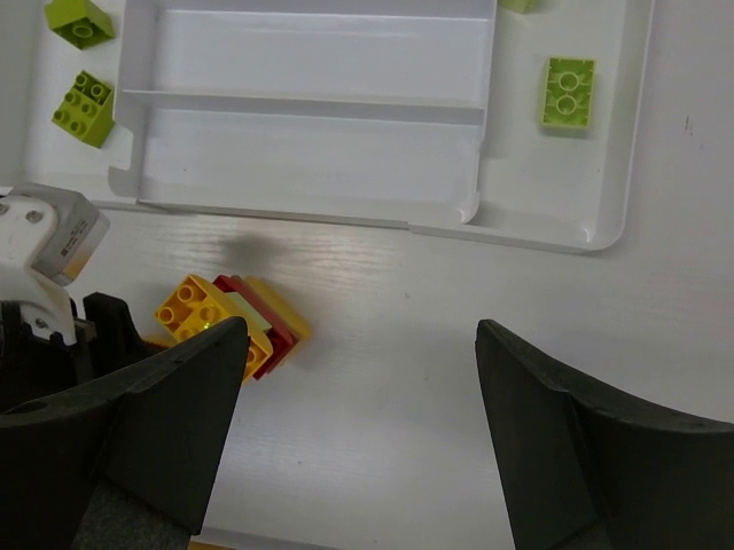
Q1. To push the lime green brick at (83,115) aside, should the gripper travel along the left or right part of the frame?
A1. Left.

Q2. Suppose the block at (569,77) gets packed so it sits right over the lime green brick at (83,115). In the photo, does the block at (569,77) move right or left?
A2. Left.

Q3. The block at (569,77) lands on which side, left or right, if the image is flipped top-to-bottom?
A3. Right.

